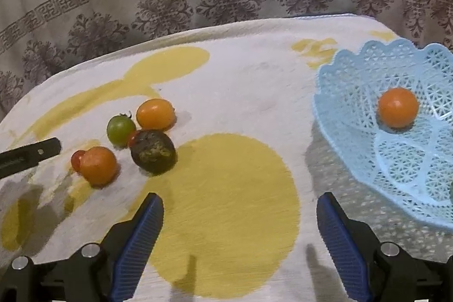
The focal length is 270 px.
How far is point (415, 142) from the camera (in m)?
0.191
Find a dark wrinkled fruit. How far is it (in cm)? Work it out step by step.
Position in the image: (153, 151)
Opposite edges: (142, 130), (163, 172)
Span in pixels = sqrt((163 - 142)^2 + (172 - 130)^2) = 47 px
Real span ≈ 4.3 cm
Depth = focal length * real span / span in pixels = 270 * 4.3 / 47 = 24.7 cm
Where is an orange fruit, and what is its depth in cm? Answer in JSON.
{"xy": [397, 106], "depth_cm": 19.8}
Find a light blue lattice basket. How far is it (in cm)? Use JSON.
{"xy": [411, 166], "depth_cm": 17.6}
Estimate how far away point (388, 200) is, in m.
0.106
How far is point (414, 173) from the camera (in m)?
0.171
